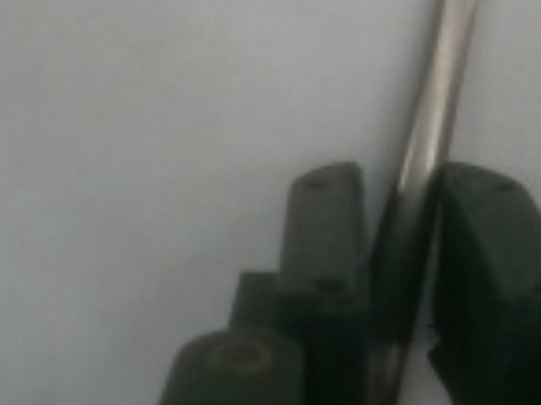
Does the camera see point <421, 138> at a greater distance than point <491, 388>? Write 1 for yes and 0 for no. 1
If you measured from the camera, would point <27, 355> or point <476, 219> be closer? point <476, 219>
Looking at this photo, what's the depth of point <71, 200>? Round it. 11 cm
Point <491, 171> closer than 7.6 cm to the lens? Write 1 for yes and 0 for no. 0
